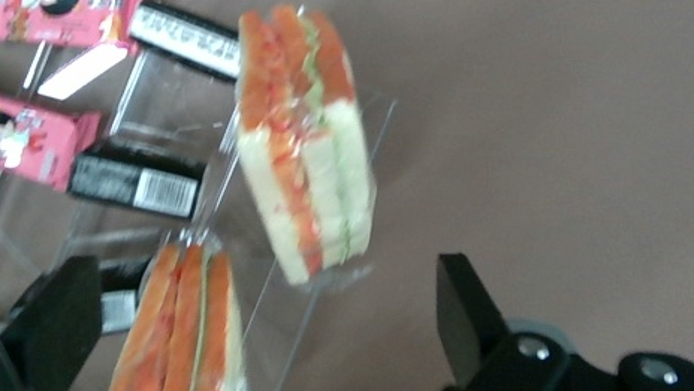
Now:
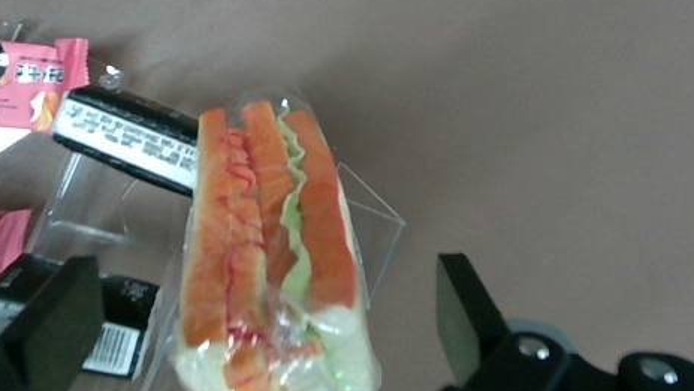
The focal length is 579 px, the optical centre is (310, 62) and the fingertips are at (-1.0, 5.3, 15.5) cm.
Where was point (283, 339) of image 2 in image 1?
[305, 127]
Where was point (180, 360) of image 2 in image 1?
[241, 141]
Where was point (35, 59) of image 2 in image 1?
out of view
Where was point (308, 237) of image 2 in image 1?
[321, 74]
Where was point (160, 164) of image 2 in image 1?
[210, 56]
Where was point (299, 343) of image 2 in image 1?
[315, 131]
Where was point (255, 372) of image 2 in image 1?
[287, 152]
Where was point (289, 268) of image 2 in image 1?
[308, 89]
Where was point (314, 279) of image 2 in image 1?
[326, 93]
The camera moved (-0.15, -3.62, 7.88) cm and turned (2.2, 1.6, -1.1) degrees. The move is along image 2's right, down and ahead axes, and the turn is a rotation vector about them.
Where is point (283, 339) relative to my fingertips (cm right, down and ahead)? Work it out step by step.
In image 1: (305, 127)
Lens distortion: small
Without the rotation = (305, 127) rotated by (-2.2, -1.6, 1.1) degrees = (287, 149)
Parallax in y = 149 - 339 = -190 px
Pixels from centre = 149 - 62 = 87 px
Depth = (focal length × move down - pixels from centre × move ahead) / parallax = (579 × (-3.62) - 87 × 7.88) / (-190) = (-2095.98 - 685.56) / (-190) = -2781.54 / (-190) = 14.6 cm
Right of the camera = (x - centre x) × depth / focal length = (283 - 310) × 14.6 / 579 = -0.7 cm
Down from the camera = (y - centre y) × depth / focal length = (339 - 62) × 14.6 / 579 = 7.0 cm
Offset = (right, down, depth) - fingertips = (-0.7, 7.0, 14.6) - (-1.0, 5.3, 15.5) = (0.3, 1.7, -0.9) cm
Is that point where the fingertips would close? maybe
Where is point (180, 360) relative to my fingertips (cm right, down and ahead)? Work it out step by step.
In image 1: (241, 141)
Lens distortion: small
Without the rotation = (241, 141) rotated by (-2.2, -1.6, 1.1) degrees = (222, 163)
Parallax in y = 163 - 360 = -197 px
Pixels from centre = 163 - 62 = 101 px
Depth = (focal length × move down - pixels from centre × move ahead) / parallax = (579 × (-3.62) - 101 × 7.88) / (-197) = (-2095.98 - 795.88) / (-197) = -2891.86 / (-197) = 14.7 cm
Right of the camera = (x - centre x) × depth / focal length = (180 - 310) × 14.7 / 579 = -3.3 cm
Down from the camera = (y - centre y) × depth / focal length = (360 - 62) × 14.7 / 579 = 7.6 cm
Offset = (right, down, depth) - fingertips = (-3.3, 7.6, 14.7) - (-1.0, 5.3, 15.5) = (-2.3, 2.3, -0.8) cm
Is that point where the fingertips would close? no
